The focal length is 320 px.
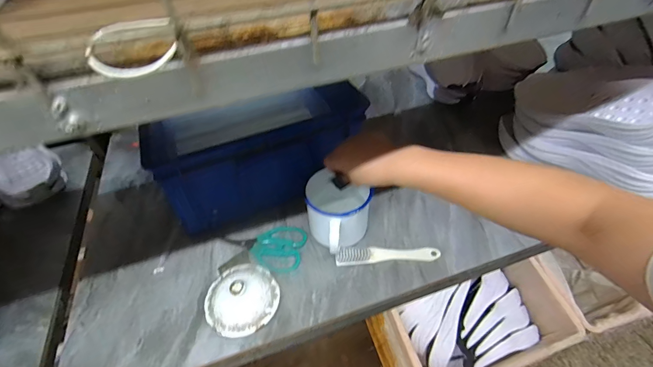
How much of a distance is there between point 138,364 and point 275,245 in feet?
0.775

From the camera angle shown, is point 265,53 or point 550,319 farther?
point 550,319

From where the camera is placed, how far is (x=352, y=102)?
1.739 feet

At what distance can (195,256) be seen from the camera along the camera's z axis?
0.534 meters

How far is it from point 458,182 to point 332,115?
257 millimetres

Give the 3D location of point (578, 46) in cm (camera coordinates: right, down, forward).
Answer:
(58.7, -32.0, 75.6)

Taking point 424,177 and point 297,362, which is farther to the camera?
point 297,362

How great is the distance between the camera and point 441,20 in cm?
19.6

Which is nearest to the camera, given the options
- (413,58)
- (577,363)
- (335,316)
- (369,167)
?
(413,58)

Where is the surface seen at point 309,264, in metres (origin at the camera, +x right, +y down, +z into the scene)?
(-0.027, 0.128, 0.512)

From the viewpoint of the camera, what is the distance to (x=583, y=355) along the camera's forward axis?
1272mm

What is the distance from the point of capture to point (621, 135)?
0.478 metres

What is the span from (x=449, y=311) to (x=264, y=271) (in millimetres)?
674

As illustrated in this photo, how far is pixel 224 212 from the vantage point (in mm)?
552

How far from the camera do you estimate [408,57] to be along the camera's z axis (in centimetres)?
20.6

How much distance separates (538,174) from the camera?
0.315 m

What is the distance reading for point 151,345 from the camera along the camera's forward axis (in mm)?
436

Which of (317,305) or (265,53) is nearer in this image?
(265,53)

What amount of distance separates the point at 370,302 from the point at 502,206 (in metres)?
0.232

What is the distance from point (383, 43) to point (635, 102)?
0.547 m

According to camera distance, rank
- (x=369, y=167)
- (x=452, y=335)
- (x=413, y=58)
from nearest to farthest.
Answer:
1. (x=413, y=58)
2. (x=369, y=167)
3. (x=452, y=335)

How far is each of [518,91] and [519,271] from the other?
23.09 inches

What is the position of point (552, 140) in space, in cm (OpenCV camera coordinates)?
(40.5, -7.8, 58.0)
